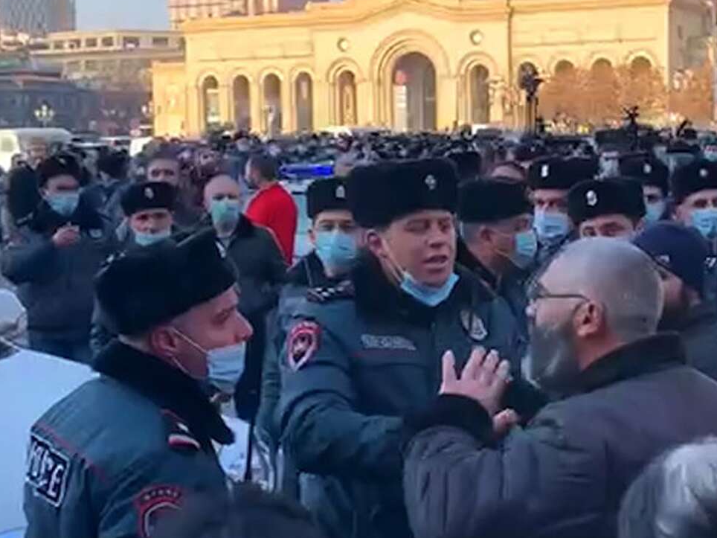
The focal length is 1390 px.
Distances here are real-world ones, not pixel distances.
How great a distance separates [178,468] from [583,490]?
2.60 feet

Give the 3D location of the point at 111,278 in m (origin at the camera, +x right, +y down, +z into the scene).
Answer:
(-0.52, 0.02, 3.03)

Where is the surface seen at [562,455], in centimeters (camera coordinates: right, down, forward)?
(39, 36, 268)

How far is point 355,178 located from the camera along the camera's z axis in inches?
163

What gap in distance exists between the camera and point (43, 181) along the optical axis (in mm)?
8139

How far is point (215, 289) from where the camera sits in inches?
122

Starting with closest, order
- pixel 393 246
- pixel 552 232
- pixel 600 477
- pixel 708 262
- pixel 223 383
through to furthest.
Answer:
pixel 600 477
pixel 393 246
pixel 223 383
pixel 708 262
pixel 552 232

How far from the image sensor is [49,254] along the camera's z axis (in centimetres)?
758

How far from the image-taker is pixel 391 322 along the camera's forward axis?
3.72 m

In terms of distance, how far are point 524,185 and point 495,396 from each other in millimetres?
3976

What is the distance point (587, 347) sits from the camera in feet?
9.28

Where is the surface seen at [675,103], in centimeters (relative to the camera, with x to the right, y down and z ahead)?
(1491, -778, 6430)

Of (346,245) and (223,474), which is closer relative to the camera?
(223,474)

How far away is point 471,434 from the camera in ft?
9.33

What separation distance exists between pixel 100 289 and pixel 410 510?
0.82 m

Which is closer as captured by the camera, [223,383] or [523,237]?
[223,383]

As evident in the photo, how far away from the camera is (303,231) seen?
1721 centimetres

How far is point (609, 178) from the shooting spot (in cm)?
624

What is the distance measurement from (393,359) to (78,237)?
430 cm

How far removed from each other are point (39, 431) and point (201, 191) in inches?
365

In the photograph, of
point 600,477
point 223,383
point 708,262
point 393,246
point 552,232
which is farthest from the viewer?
point 552,232

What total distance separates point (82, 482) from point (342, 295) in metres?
1.15
